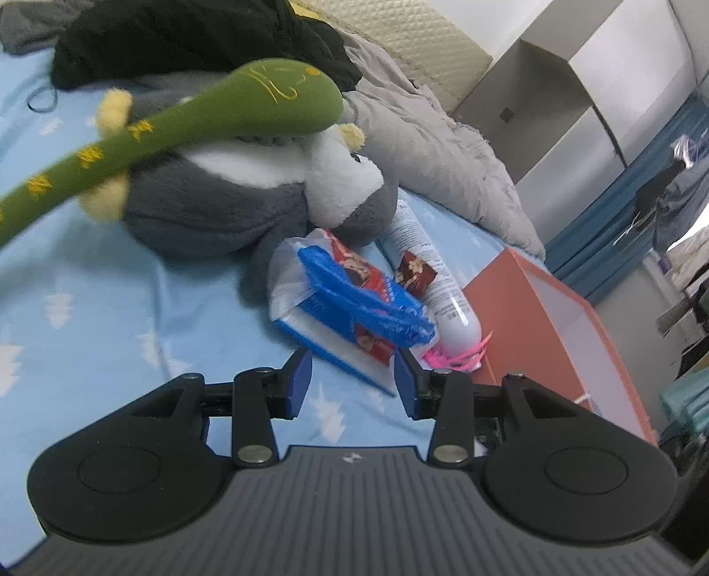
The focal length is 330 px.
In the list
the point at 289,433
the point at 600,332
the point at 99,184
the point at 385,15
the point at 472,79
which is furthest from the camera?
the point at 472,79

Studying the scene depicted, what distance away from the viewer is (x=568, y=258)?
2.06 m

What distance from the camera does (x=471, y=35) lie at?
145.1 centimetres

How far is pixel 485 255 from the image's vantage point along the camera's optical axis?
24.82 inches

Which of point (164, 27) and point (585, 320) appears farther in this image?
point (585, 320)

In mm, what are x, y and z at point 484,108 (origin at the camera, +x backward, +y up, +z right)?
(-1779, 1068, 820)

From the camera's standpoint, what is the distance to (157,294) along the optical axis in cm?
20.2

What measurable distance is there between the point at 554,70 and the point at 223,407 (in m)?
2.17

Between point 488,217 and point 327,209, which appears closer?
point 327,209

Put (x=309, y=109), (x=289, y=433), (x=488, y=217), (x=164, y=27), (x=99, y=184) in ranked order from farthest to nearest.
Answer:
(x=488, y=217)
(x=164, y=27)
(x=309, y=109)
(x=289, y=433)
(x=99, y=184)

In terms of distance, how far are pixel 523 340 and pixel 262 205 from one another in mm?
286

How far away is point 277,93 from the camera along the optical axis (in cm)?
21.2

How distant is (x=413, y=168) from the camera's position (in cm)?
56.0

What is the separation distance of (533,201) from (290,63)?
2054 millimetres

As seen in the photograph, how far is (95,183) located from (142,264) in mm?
79

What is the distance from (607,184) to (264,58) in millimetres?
2424

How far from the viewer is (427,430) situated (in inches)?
10.64

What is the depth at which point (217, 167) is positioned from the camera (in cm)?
20.8

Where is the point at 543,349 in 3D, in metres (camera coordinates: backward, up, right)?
(-0.289, -0.072, 0.190)

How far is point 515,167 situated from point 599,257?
0.87 metres

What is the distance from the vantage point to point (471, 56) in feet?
4.96

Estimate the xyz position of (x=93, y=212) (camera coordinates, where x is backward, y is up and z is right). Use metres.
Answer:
(-0.158, 0.042, -0.164)

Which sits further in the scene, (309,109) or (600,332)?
(600,332)
